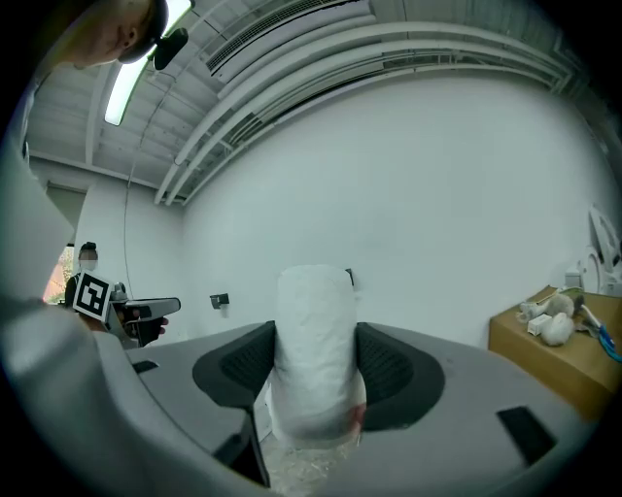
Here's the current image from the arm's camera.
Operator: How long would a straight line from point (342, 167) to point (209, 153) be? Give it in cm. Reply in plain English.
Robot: Point (342, 167) and point (209, 153) sit about 195.3 cm from each other.
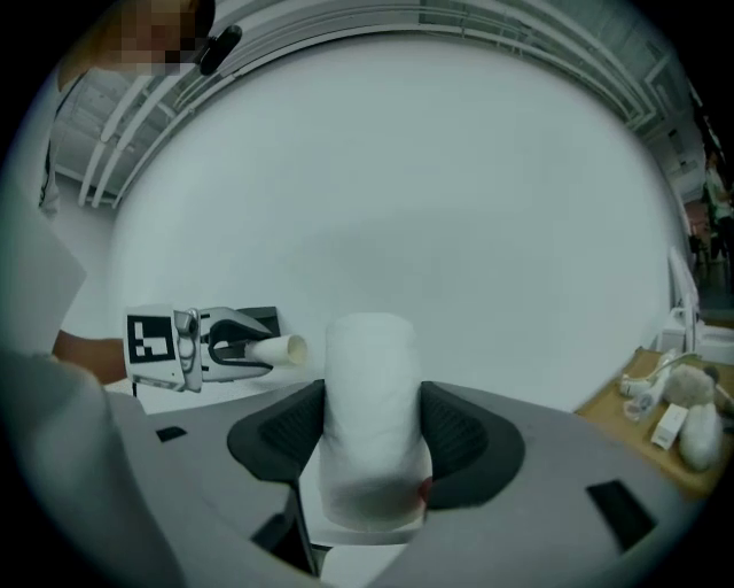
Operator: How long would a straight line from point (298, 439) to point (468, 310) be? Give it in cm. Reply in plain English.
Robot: Point (298, 439) and point (468, 310) sit about 33.5 cm from each other.
